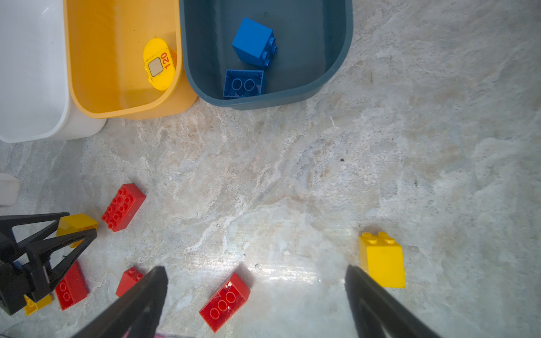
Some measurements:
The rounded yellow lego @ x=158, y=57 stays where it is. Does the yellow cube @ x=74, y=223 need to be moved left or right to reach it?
right
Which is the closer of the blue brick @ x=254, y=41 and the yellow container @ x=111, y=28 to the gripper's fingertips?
blue brick
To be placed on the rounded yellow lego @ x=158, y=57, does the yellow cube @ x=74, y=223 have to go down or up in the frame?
up
